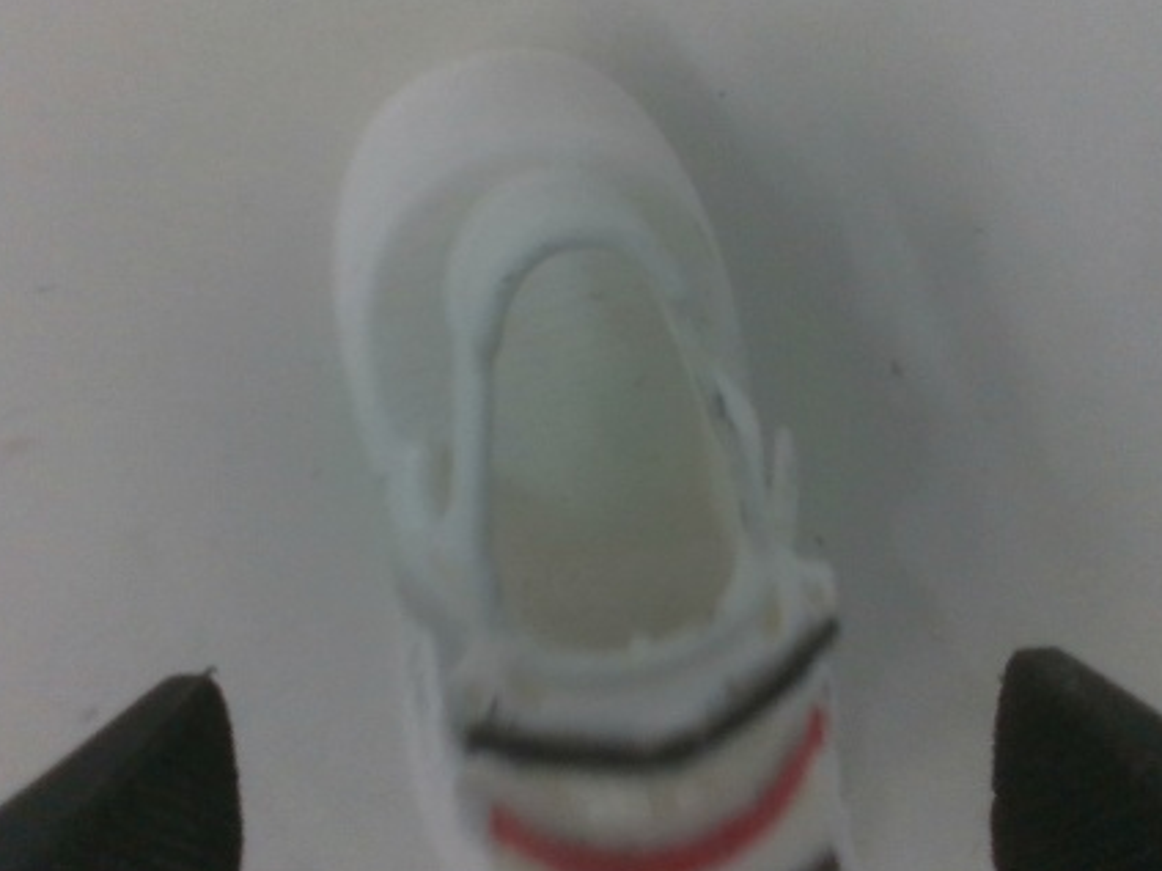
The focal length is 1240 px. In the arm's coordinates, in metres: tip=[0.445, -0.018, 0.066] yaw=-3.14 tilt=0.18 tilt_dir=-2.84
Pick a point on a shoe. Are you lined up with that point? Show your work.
Shoe: at (591, 490)
Spot straight below the gripper: (554, 545)
Offset right in the image: about 0.006 m
Offset up in the image: about 0.007 m
Image right, in the arm's axes = (cos(yaw), sin(yaw)) = (cos(-3.14), sin(-3.14)) = (-1.000, -0.002)
Image up, in the arm's axes = (-sin(yaw), cos(yaw)) = (0.002, -1.000)
Move = offset right * image right + offset up * image up = 0.006 * (-1.000, -0.002) + 0.007 * (0.002, -1.000) = (-0.006, -0.007) m
New position = tip + move = (0.445, -0.018) + (-0.006, -0.007) = (0.439, -0.025) m
Length of the move = sqrt((-0.006)^2 + (-0.007)^2) = 0.009 m
Lined up (within 0.02 m)? 0.009 < 0.02, so yes
